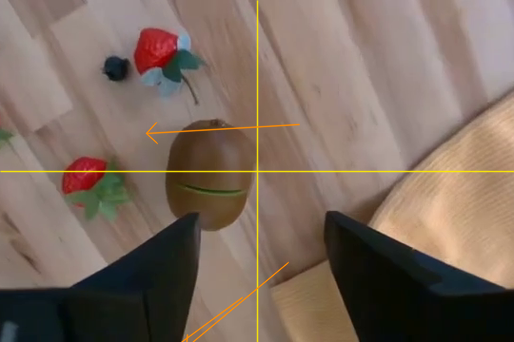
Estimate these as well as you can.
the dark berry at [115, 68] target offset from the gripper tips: Left by 0.085 m, up by 0.050 m, forward by 0.103 m
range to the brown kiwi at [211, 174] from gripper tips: 0.063 m
